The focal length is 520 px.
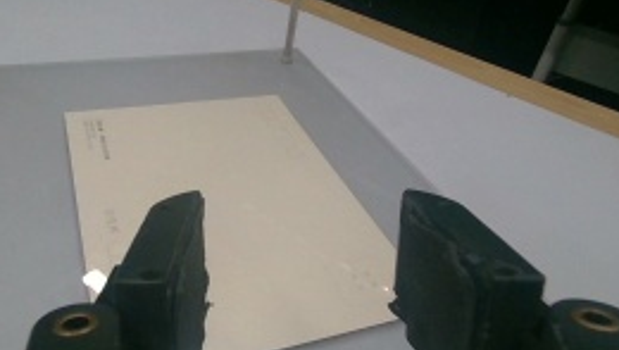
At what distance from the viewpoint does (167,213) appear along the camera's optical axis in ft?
0.304

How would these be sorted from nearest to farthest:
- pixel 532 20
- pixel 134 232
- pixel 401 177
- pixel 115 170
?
pixel 134 232 < pixel 115 170 < pixel 401 177 < pixel 532 20

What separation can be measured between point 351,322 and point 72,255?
11.8 centimetres

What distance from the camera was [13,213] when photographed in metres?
0.220

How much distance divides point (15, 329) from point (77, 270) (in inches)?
1.33

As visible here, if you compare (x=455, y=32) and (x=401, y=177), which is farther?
(x=455, y=32)

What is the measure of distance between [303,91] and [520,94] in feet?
0.677

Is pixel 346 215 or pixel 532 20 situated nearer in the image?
pixel 346 215

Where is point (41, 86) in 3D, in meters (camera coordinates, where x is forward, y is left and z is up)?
(0.311, 0.168, 0.055)

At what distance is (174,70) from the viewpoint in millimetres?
358

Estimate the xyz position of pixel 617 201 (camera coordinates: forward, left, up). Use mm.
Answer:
(314, -175, -16)

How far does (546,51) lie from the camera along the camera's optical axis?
63.52 inches

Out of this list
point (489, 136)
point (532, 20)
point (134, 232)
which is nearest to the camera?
point (134, 232)

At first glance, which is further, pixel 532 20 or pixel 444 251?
pixel 532 20

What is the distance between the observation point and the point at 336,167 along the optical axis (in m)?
0.294

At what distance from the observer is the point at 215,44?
40.4cm

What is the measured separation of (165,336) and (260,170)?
211 mm

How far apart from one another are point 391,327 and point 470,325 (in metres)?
0.145

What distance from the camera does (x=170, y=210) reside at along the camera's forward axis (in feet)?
0.307

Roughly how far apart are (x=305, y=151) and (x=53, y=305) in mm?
163

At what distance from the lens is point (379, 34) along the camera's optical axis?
52.8cm

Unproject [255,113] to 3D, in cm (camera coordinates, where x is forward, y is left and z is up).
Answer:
(32.8, 3.5, 3.9)

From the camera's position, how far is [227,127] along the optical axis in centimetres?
30.9
